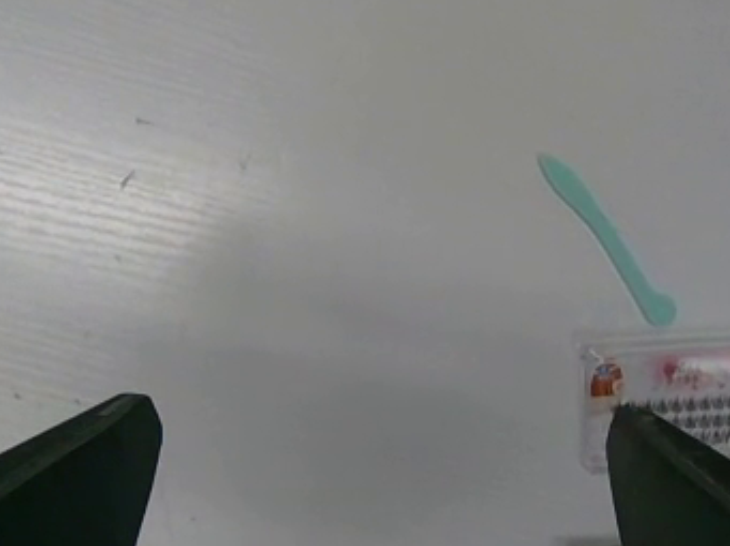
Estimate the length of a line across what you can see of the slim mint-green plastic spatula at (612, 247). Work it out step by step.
Physical size ≈ 10.9 cm
Opposite edges: (541, 154), (671, 324)
Apparent size = √((671 - 541)² + (324 - 154)²) = 214 px
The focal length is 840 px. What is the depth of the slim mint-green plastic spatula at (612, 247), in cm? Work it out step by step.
Depth = focal length × physical size / apparent size = 840 × 10.9 / 214 = 42.8 cm
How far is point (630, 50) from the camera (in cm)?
40.8
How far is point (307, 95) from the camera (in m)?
0.38
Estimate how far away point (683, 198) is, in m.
0.42
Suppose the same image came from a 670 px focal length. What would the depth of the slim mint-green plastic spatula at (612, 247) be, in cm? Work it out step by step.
Depth = focal length × physical size / apparent size = 670 × 10.9 / 214 = 34.1 cm
